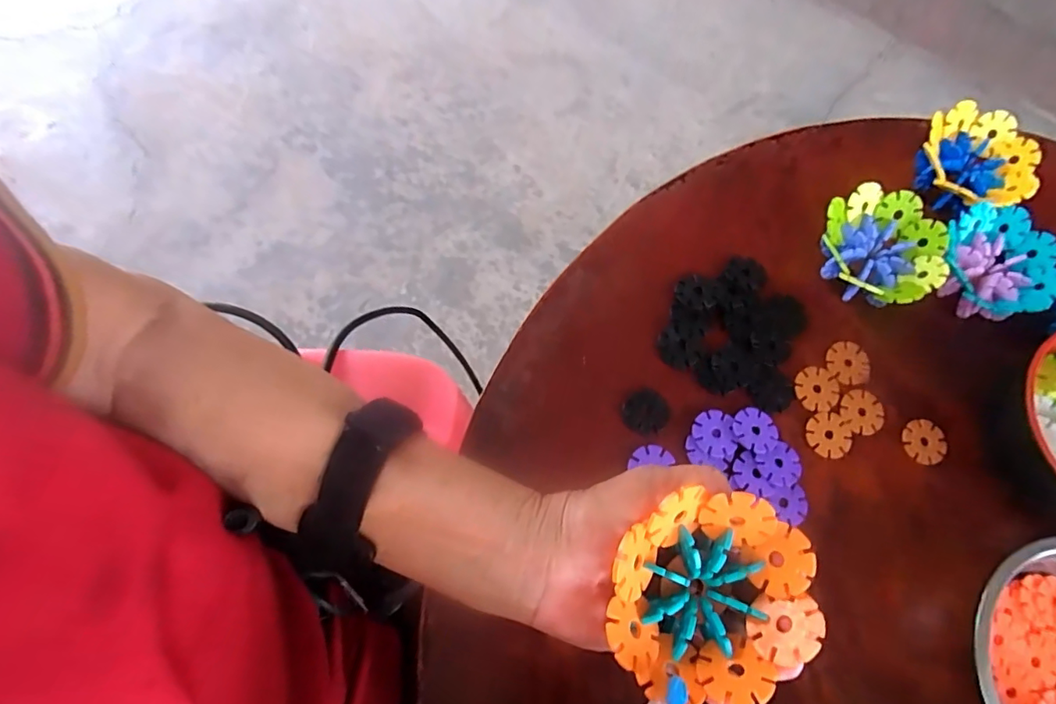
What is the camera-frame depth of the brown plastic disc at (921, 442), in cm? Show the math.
Edge pixels: (924, 418), (924, 465)
Physical size parallel to the image plane ≈ 3.3 cm
Size in pixels = 465 - 418 = 47 px
Focal length ≈ 540 px
Depth = focal length × physical size / size in pixels = 540 × 3.3 / 47 = 37.9 cm
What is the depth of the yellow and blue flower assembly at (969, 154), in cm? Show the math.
Edge pixels: (915, 157), (1041, 157)
Physical size parallel to the image plane ≈ 9.9 cm
Size in pixels = 1041 - 915 = 126 px
Depth = focal length × physical size / size in pixels = 540 × 9.9 / 126 = 42.4 cm
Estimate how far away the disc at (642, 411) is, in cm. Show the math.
Edge pixels: (620, 411), (670, 411)
Physical size parallel to the image plane ≈ 3.3 cm
Size in pixels = 670 - 620 = 50 px
Depth = focal length × physical size / size in pixels = 540 × 3.3 / 50 = 35.6 cm
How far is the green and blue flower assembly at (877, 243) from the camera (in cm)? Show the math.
Edge pixels: (820, 243), (947, 243)
Physical size parallel to the image plane ≈ 9.2 cm
Size in pixels = 947 - 820 = 127 px
Depth = focal length × physical size / size in pixels = 540 × 9.2 / 127 = 39.1 cm
